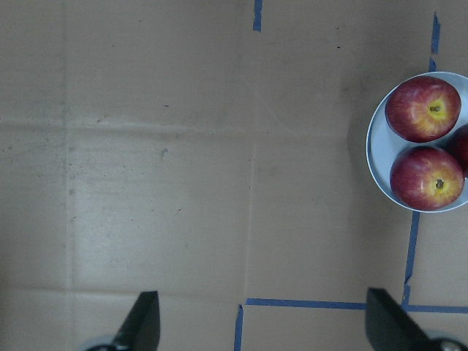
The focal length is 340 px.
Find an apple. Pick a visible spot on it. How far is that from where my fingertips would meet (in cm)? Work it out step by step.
Where the fingertips would meet: at (260, 297), depth ≈ 16.0 cm
Apple: at (423, 106), depth ≈ 38.5 cm
Ahead = object depth − fingertip depth = 38.5 − 16.0 = 22.5 cm
Right of the fingertips ≈ 20.1 cm
Down from the fingertips ≈ -13.6 cm
Total distance = √(ahead² + right² + down²) = √(22.5² + 20.1² + (-13.6)²) = 33.1 cm
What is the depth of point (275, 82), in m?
0.449
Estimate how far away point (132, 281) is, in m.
0.479
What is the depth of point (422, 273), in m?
0.482
